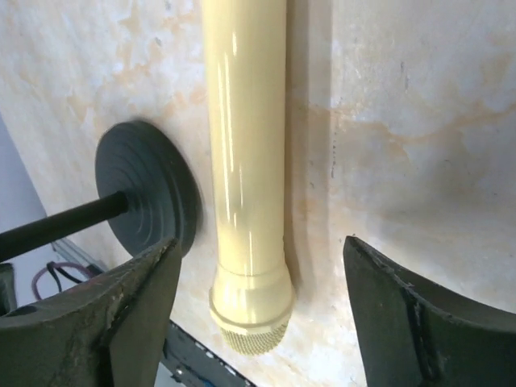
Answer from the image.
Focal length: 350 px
Operator: Robot, is the cream plastic microphone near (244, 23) under 4cm from your finger tips?
a: No
b: Yes
Robot: a
